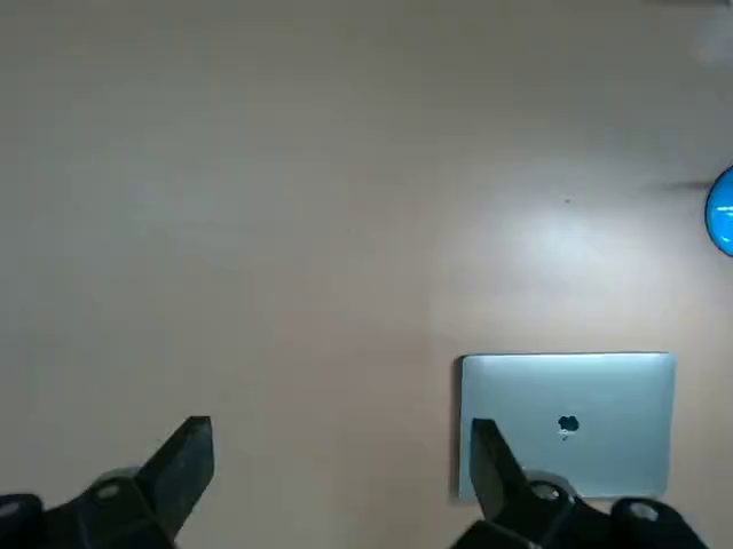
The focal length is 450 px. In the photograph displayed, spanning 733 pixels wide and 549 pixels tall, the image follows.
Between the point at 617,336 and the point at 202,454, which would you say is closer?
the point at 202,454

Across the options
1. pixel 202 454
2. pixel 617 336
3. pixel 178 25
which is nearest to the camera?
pixel 202 454

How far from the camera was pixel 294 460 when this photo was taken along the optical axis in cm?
61.6

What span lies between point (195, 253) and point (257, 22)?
31.0 cm

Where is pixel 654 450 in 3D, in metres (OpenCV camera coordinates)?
(0.403, 0.239, 0.621)

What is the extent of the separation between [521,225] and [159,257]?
48.7cm

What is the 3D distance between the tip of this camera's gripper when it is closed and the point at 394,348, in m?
0.457

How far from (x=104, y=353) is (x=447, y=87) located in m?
0.580

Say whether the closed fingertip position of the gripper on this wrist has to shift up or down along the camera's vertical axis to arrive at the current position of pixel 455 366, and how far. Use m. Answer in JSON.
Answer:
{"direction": "down", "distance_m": 0.068}

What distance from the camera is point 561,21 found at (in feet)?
1.899

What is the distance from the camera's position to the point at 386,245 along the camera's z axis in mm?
597

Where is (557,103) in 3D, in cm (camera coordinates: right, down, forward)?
(25.1, -23.7, 58.8)

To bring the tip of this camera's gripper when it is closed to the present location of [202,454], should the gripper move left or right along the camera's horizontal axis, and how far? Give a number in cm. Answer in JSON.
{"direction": "left", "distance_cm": 4.2}

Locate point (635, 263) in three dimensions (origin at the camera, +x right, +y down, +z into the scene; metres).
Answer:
(0.368, -0.024, 0.611)

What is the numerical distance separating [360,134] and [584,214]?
0.322 m

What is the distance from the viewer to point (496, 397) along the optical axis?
0.607 m

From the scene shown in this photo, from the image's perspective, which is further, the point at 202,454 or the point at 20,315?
the point at 20,315

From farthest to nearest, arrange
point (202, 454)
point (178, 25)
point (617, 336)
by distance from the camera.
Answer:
point (617, 336)
point (178, 25)
point (202, 454)

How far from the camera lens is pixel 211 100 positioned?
57.4 centimetres

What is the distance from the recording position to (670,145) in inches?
23.59

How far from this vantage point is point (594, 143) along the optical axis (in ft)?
1.950

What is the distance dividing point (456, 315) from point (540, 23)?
40.1 cm

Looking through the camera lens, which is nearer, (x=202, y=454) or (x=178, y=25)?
(x=202, y=454)

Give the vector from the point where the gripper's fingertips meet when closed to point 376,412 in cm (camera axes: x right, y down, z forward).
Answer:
(1.8, 13.2, 45.9)

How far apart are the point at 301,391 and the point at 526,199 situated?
0.402 meters

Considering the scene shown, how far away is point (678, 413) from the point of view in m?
0.631

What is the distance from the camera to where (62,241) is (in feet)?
1.912
